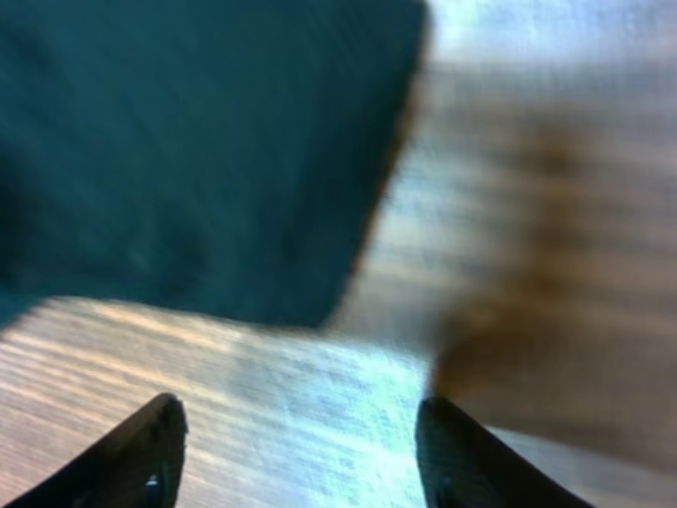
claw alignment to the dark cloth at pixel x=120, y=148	0.045 m to the left, 0.047 m up
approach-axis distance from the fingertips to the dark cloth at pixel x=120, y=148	0.042 m
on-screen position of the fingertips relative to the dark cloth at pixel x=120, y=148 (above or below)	below
